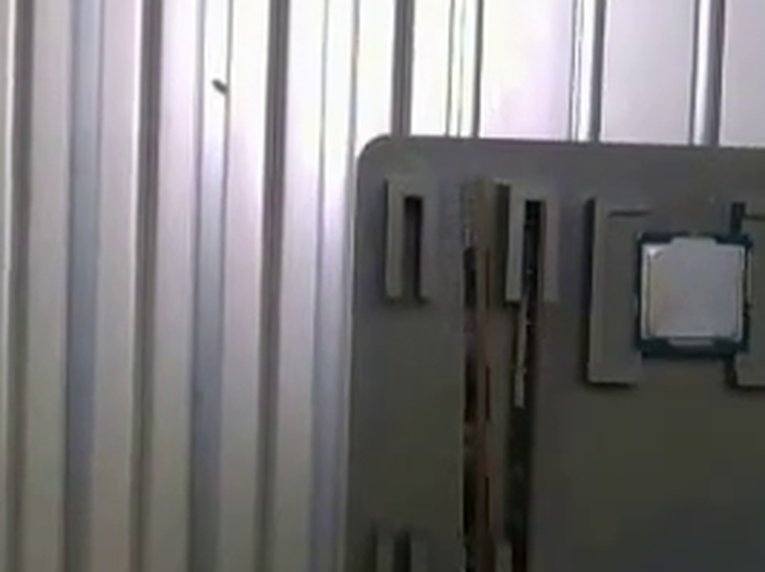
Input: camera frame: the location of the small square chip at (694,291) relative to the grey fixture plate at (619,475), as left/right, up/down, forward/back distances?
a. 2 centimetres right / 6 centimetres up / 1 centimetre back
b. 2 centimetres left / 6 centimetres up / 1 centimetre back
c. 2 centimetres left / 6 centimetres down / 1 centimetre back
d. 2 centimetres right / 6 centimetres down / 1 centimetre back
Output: a. 2 centimetres right / 6 centimetres up / 1 centimetre back
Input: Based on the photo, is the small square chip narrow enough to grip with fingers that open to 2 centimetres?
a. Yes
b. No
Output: b. No
